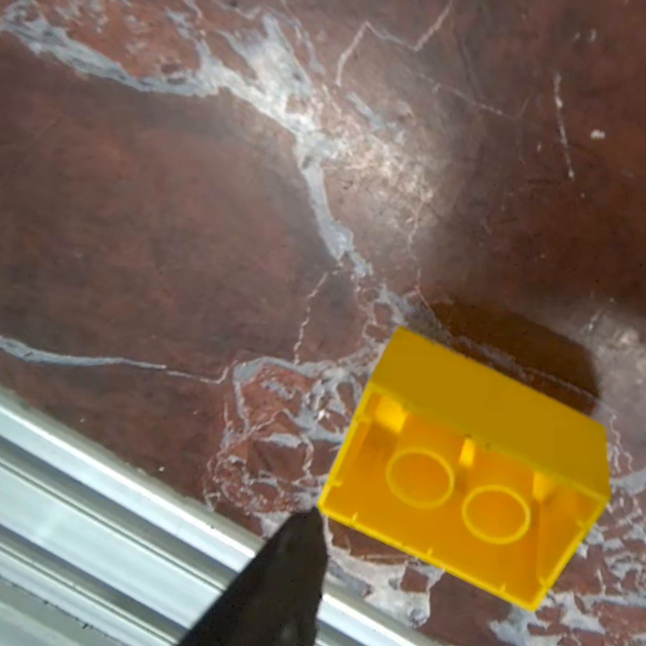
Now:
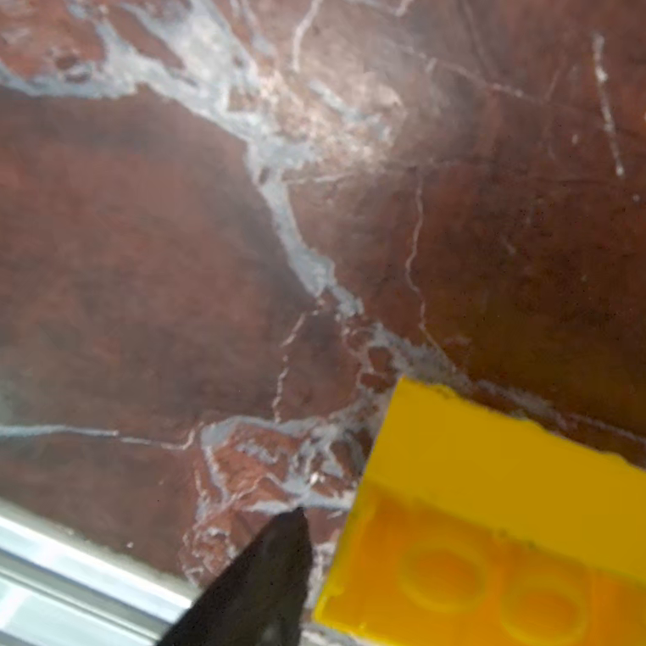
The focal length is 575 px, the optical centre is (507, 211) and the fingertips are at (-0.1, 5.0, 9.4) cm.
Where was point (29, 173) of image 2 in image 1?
[128, 149]
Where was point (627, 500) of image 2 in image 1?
[568, 431]
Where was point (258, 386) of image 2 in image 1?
[284, 331]
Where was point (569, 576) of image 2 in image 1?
[518, 481]
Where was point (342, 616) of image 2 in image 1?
[339, 506]
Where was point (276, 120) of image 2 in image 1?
[320, 121]
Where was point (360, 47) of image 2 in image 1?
[386, 71]
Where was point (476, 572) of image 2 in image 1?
[447, 475]
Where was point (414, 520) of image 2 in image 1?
[400, 426]
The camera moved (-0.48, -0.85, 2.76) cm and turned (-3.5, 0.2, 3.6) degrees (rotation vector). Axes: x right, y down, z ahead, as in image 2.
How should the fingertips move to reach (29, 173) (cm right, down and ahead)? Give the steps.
In image 1: (128, 149)
Lens distortion: small
With the camera's turn undone = (128, 149) rotated by (3.5, -0.2, -3.6) degrees = (118, 137)
Shift in x = 118 - 29 = 89 px
Pixels from centre = 118 - 507 = -389 px
Depth = (focal length * move right - pixels from centre * move ahead) / shift = (575 * (-0.48) - (-389) * 2.76) / 89 = (-276 - (-1073.64)) / 89 = 797.64 / 89 = 9.0 cm
Right of the camera = (x - centre x) * depth / focal length = (29 - 507) * 9.0 / 575 = -7.5 cm
Down from the camera = (y - centre y) * depth / focal length = (173 - 211) * 9.0 / 575 = -0.6 cm
From the fingertips = (right, down, depth) - fingertips = (-7.5, -0.6, 9.0) - (-0.1, 5.0, 9.4) = (-7.4, -5.6, -0.4) cm
Would closing now pinch that exact spot? no
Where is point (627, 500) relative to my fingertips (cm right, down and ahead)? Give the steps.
In image 1: (568, 431)
Lens distortion: small
With the camera's turn undone = (568, 431) rotated by (3.5, -0.2, -3.6) degrees = (577, 387)
Shift in y = 387 - 500 = -113 px
Pixels from centre = 387 - 211 = 176 px
Depth = (focal length * move down - pixels from centre * move ahead) / shift = (575 * (-0.85) - 176 * 2.76) / (-113) = (-488.75 - 485.76) / (-113) = -974.51 / (-113) = 8.6 cm
Right of the camera ~ 1.8 cm
Down from the camera ~ 4.1 cm
From the fingertips = (right, down, depth) - fingertips = (1.8, 4.1, 8.6) - (-0.1, 5.0, 9.4) = (1.9, -0.9, -0.8) cm
Would closing now pinch that exact spot? maybe
